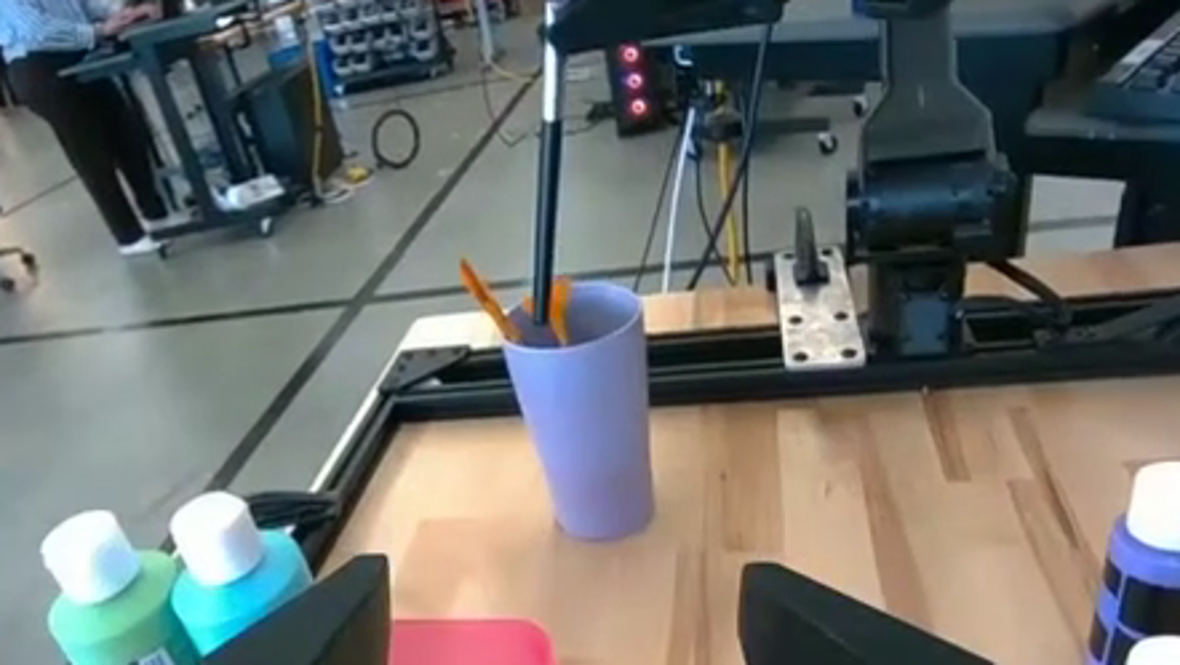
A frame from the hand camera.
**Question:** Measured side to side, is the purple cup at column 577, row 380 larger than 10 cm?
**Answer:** no

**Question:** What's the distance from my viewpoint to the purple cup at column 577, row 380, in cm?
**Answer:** 43.5 cm

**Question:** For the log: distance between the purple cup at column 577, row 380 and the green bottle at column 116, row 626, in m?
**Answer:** 0.239 m

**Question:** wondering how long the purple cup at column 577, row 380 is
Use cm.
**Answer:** 14.3 cm

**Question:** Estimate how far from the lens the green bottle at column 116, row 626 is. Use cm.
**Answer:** 30.9 cm

